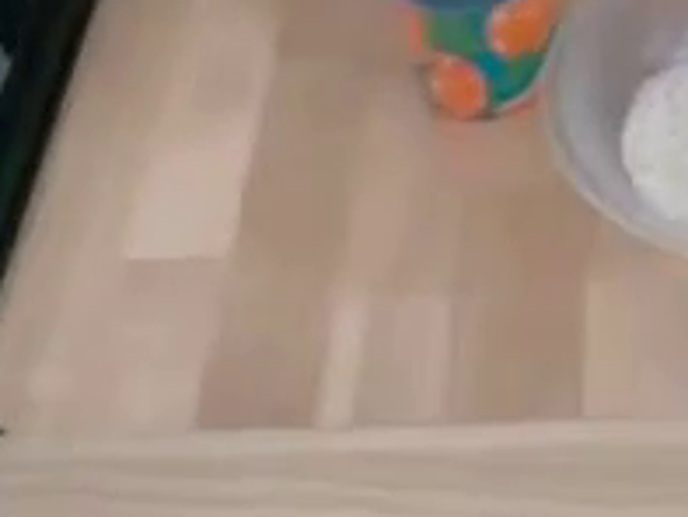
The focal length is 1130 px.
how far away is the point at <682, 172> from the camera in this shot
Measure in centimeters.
around 42.0 cm
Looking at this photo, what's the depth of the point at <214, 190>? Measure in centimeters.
around 48.6 cm
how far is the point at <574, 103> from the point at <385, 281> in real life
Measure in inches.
around 3.8 in
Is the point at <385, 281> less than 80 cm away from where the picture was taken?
yes
